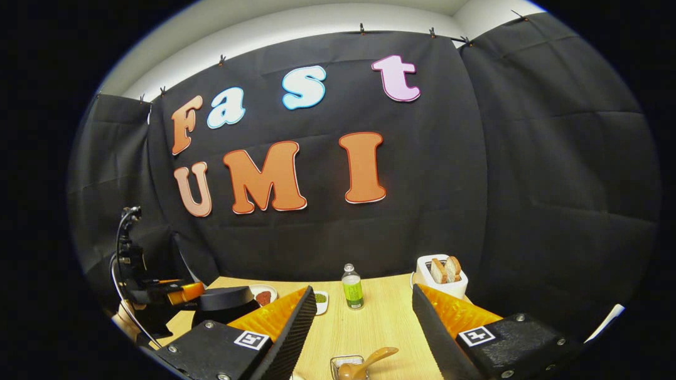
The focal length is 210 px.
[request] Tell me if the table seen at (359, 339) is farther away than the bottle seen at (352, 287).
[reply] No
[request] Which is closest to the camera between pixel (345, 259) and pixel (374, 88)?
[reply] pixel (374, 88)
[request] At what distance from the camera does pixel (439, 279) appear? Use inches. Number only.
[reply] 18
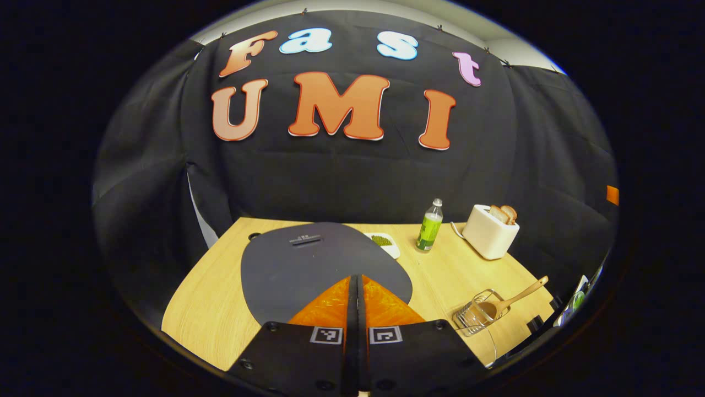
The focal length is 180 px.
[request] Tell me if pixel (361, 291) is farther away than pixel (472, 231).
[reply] No
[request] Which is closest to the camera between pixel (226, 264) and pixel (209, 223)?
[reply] pixel (226, 264)
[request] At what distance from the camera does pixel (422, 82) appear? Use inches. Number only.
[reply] 21
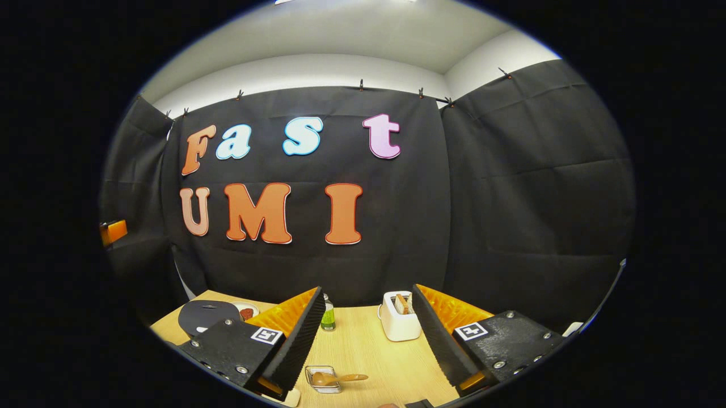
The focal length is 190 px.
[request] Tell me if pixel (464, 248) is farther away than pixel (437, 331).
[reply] Yes
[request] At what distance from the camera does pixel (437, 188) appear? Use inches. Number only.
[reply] 35
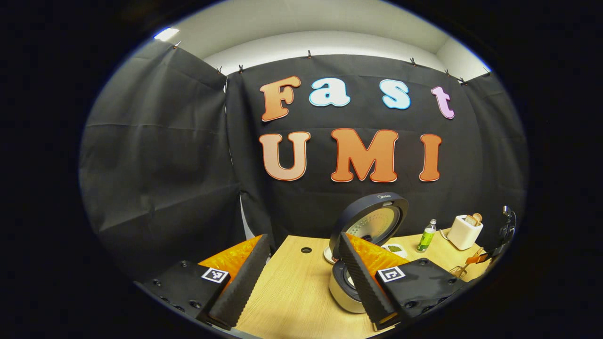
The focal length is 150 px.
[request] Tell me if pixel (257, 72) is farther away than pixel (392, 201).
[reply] Yes
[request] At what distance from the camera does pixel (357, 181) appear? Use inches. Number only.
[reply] 31
